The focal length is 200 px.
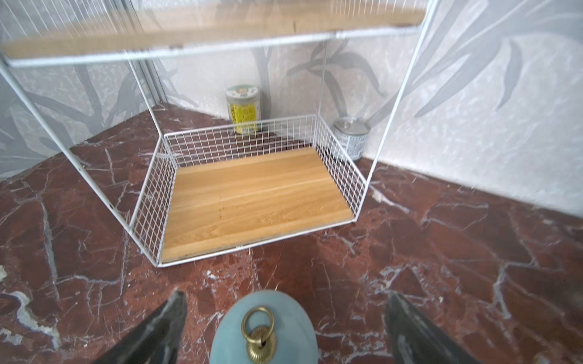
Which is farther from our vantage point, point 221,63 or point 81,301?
point 221,63

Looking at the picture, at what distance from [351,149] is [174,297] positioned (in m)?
0.398

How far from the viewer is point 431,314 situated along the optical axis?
0.246 metres

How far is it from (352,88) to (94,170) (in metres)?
0.557

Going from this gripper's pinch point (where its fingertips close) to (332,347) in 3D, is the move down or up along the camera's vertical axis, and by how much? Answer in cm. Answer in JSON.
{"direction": "down", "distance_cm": 11.7}

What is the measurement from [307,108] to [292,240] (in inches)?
12.22

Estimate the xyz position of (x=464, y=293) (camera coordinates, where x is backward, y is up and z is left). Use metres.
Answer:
(-0.263, -0.132, -0.232)

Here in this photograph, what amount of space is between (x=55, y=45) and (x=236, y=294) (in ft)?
0.854

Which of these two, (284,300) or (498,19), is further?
(498,19)

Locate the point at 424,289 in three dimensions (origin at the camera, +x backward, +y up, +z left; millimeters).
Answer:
(-266, -129, -182)

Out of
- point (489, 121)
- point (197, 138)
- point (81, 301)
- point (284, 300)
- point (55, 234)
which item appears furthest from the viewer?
point (197, 138)

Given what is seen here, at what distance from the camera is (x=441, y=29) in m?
0.321

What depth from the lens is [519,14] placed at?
0.281 m

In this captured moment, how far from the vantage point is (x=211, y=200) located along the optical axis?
352mm

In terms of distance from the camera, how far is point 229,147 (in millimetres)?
486

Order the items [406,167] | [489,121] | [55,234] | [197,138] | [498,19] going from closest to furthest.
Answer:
[498,19] → [55,234] → [489,121] → [406,167] → [197,138]

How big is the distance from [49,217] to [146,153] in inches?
7.40

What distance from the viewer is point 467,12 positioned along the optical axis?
0.300 meters

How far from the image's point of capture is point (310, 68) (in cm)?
43.8

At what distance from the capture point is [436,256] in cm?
29.8

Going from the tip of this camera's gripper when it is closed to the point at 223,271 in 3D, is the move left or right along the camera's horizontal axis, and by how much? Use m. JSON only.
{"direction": "left", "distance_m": 0.084}

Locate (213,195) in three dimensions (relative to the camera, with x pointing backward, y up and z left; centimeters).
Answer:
(-36.1, -1.9, 12.5)

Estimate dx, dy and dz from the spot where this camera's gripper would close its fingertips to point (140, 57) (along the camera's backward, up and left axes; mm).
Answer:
(-42, 130, 97)

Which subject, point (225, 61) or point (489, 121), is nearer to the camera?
point (489, 121)

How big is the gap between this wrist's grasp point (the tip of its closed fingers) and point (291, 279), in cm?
19.0

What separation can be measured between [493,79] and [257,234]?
438mm

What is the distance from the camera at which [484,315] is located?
0.810ft
